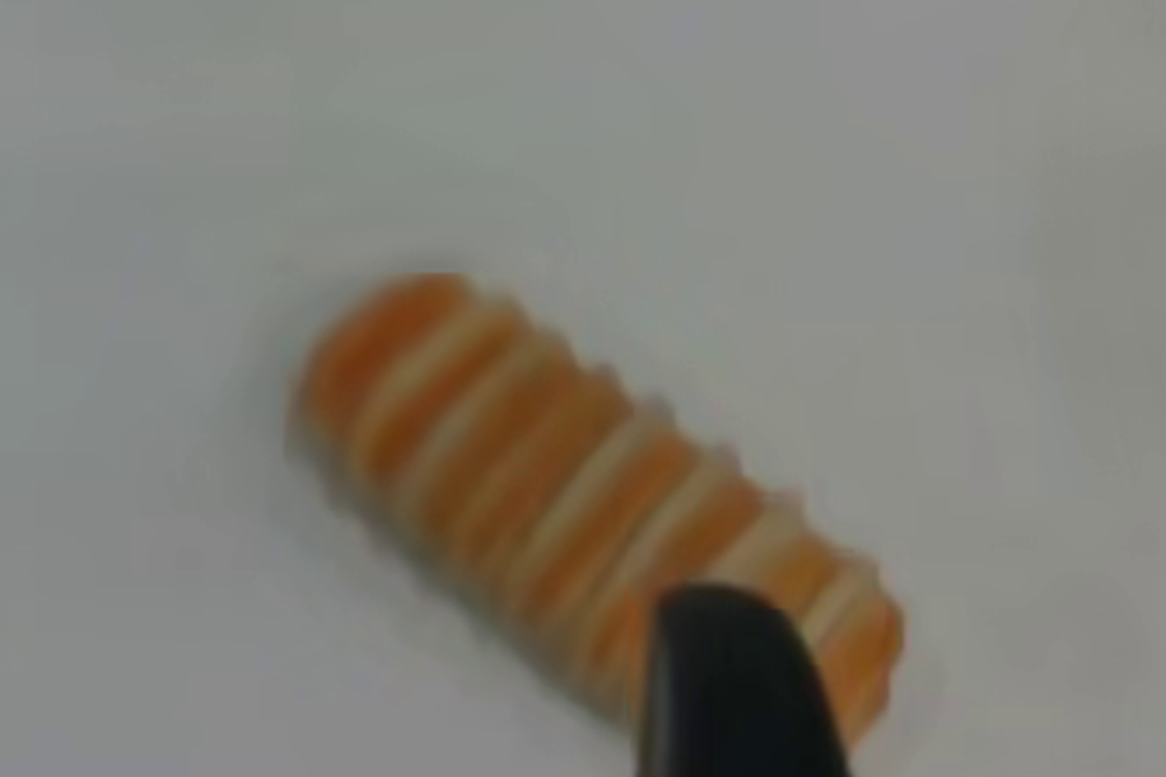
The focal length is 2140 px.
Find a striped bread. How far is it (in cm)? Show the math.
Pixel: (547, 488)
Edges: (518, 636), (678, 424)
Size in pixels = sqrt((678 - 518)**2 + (636 - 424)**2) = 266 px
Real size ~ 5.4 cm
Depth = focal length * real size / size in pixels = 2140 * 5.4 / 266 = 43.4 cm
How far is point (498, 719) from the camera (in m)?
0.437
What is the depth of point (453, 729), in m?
0.435
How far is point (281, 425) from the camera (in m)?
0.477
